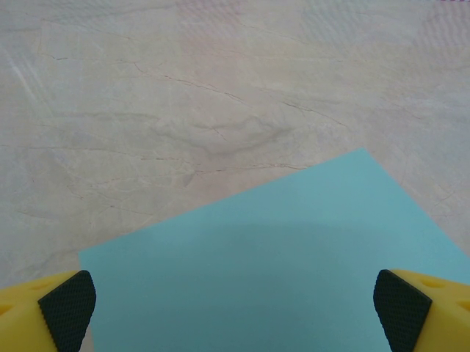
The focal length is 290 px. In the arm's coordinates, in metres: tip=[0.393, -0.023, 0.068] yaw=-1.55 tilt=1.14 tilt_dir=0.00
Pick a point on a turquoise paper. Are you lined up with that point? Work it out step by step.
Turquoise paper: at (272, 271)
Where the gripper would land if lowered vertically: (226, 323)
Gap right in the picture ≈ 0.023 m
Gap up in the picture ≈ 0.024 m
Picture right, in the arm's axes = (cos(yaw), sin(yaw)) = (cos(-1.55), sin(-1.55)) = (0.021, -1.000)
Picture up, in the arm's axes = (-sin(yaw), cos(yaw)) = (1.000, 0.021)
Move = gap right × picture right + gap up × picture up = 0.023 × (0.021, -1.000) + 0.024 × (1.000, 0.021) = (0.024, -0.022) m
New position = tip + move = (0.393, -0.023) + (0.024, -0.022) = (0.417, -0.045) m
Length of the move = √(0.024² + (-0.022)²) = 0.033 m
Lined up (within 0.02 m)? 0.033 ≥ 0.02, so no
